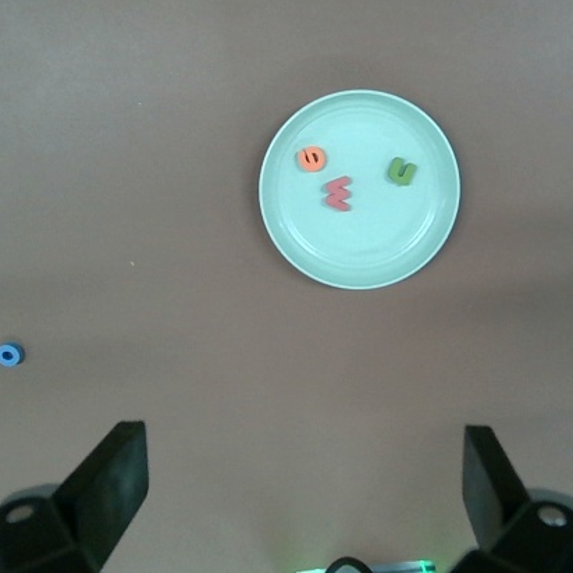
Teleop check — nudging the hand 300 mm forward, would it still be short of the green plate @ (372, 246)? Yes.
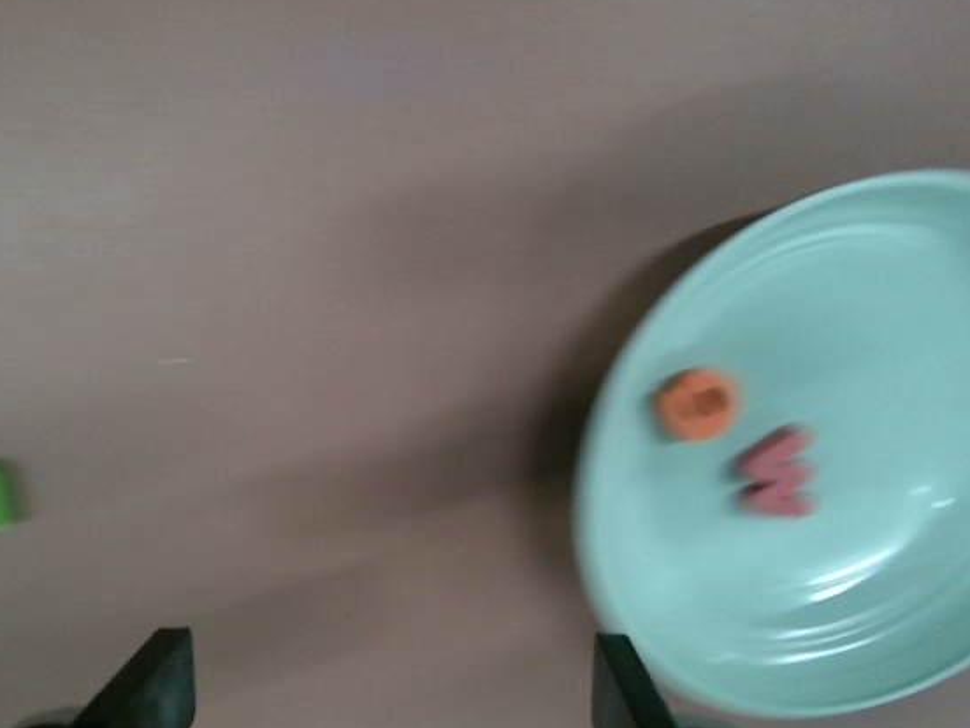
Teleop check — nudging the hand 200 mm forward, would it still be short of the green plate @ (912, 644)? No.
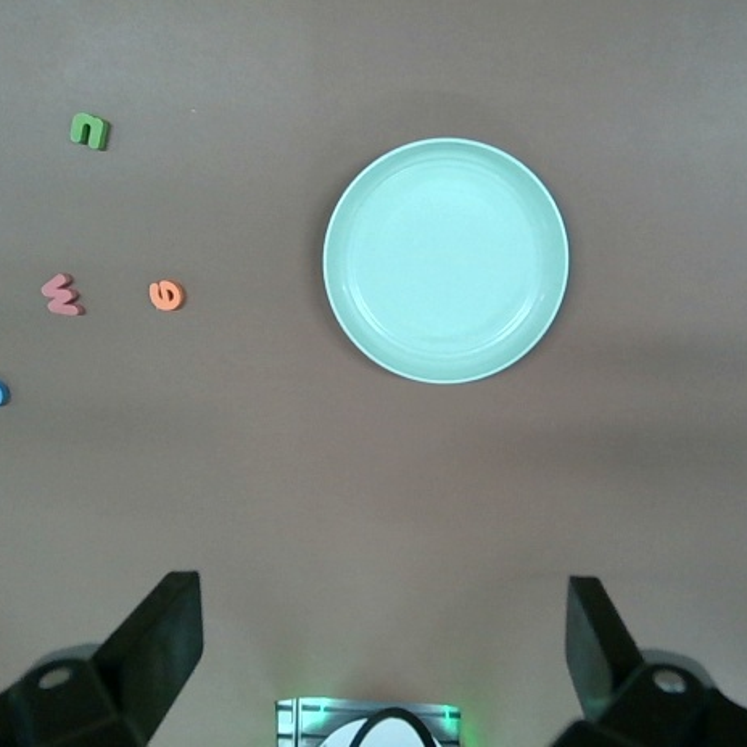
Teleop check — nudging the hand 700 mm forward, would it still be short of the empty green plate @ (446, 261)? No.
